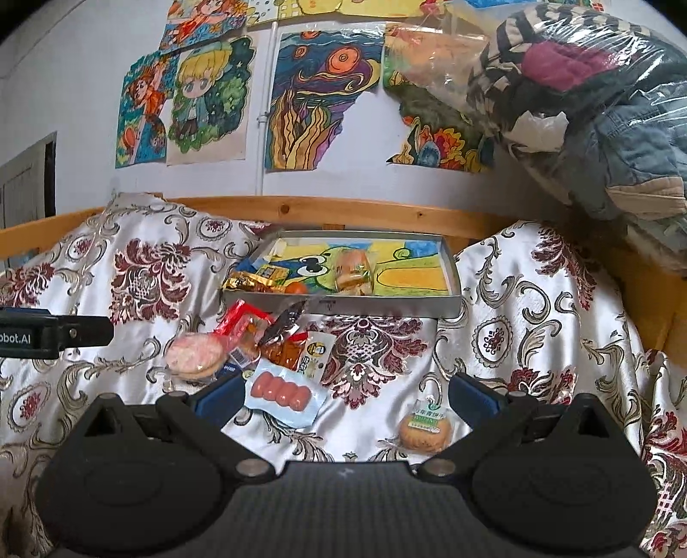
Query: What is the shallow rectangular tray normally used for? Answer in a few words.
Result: Holding or carrying items
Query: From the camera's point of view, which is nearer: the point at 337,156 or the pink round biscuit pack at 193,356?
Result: pink round biscuit pack at 193,356
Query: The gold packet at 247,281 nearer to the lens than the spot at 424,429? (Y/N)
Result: N.
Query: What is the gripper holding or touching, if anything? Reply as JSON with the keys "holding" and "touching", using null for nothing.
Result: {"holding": null, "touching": null}
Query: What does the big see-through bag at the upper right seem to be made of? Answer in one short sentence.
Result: It seems to be made of clear plastic.
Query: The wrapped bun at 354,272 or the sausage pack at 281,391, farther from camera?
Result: wrapped bun
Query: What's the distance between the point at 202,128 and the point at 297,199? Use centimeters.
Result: 36.3
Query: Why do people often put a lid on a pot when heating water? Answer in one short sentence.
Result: A lid keeps the heat in so the water boils sooner.
